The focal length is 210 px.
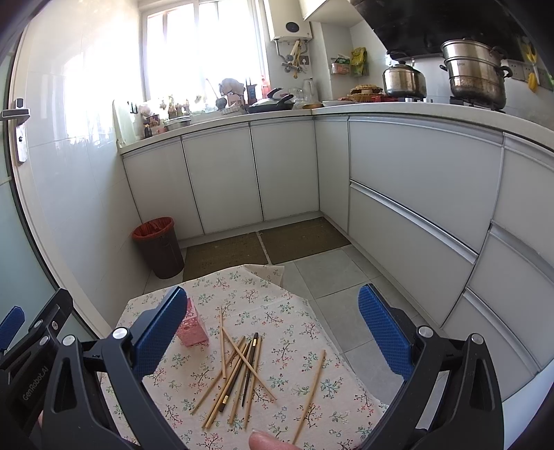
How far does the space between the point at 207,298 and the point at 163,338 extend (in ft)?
1.85

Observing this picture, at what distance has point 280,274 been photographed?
774mm

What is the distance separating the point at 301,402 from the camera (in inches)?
12.35

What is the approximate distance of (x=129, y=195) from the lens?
3.532 feet

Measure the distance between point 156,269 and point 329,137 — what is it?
4.035 feet

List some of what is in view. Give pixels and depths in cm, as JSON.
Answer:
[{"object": "holder", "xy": [195, 330], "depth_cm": 44.5}]

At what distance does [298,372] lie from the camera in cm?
37.8

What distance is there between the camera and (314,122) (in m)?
1.19

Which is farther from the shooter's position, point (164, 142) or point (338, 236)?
point (338, 236)

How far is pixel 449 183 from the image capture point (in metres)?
0.44

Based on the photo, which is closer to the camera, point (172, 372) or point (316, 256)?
point (172, 372)

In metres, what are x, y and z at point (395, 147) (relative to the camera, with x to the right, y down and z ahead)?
(0.431, -0.285, 0.624)

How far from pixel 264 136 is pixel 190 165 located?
1.516 feet

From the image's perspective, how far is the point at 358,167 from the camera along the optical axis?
35.40 inches

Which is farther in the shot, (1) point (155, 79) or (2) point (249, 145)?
(1) point (155, 79)

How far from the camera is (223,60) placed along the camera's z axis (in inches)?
54.23

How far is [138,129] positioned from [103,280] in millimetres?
1163

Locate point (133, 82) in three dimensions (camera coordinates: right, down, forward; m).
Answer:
(-1.094, -1.153, 1.102)
